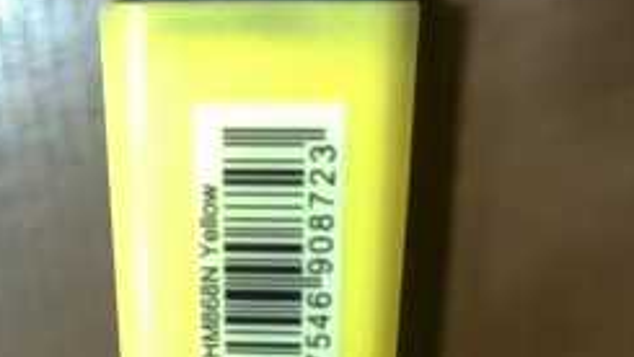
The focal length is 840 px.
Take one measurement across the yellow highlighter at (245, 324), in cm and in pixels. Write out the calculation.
Real span ≈ 2.3 cm
Opposite edges: (120, 324), (394, 324)
Span in pixels = 394 - 120 = 274 px
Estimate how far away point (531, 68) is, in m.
0.07
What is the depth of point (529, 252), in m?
0.08
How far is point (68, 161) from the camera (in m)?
0.08
